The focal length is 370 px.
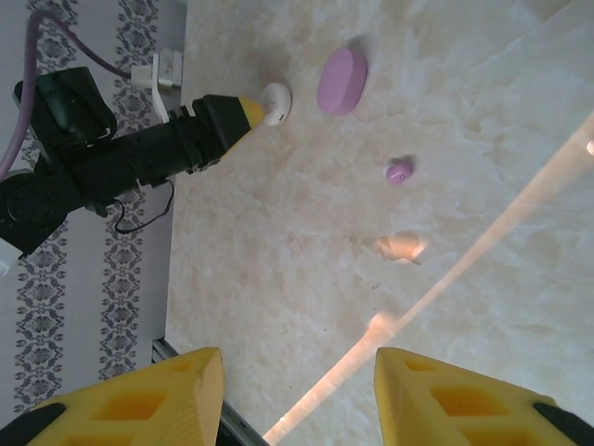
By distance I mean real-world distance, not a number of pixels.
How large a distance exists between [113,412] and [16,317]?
727 mm

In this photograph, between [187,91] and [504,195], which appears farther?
[187,91]

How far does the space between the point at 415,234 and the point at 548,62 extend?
146mm

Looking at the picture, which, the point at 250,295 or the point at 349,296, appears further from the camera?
the point at 250,295

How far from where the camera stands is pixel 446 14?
28.3cm

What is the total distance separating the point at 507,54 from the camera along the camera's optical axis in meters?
0.249

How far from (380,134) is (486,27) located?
0.362 ft

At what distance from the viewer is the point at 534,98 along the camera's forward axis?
0.236m

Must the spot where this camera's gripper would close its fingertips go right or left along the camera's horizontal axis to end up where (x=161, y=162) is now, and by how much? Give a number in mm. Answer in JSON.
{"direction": "left", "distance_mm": 140}

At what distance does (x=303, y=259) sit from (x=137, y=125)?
0.498 metres

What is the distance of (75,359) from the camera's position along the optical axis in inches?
27.23

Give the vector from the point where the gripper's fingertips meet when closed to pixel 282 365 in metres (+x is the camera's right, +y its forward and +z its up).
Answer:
(-0.018, 0.341, -0.130)

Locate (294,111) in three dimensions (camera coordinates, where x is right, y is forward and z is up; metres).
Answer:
(-0.003, 0.426, 0.134)

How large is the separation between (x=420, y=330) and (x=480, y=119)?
168mm

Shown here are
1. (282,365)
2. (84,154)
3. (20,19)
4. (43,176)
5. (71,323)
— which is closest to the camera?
(43,176)

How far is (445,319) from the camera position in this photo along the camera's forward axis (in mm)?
281

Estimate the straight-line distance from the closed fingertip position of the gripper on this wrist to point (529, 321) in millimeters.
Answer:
210

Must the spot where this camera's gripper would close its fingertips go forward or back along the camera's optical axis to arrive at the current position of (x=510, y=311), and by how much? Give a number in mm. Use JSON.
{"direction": "forward", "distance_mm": 151}

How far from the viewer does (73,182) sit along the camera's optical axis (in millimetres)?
337

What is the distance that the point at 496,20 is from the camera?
25.5 cm

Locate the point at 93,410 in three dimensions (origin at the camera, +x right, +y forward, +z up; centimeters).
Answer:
(-3.5, 6.2, -3.2)

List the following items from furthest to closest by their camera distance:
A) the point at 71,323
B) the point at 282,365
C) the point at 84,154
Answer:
the point at 71,323 → the point at 282,365 → the point at 84,154

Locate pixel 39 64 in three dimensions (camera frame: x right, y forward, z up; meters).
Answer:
(-0.429, 0.601, 0.270)

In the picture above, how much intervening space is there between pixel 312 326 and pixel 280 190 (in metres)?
0.164

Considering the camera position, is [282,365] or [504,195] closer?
[504,195]

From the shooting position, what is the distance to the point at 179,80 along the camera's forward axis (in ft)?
1.253

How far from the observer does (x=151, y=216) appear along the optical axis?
0.748 metres
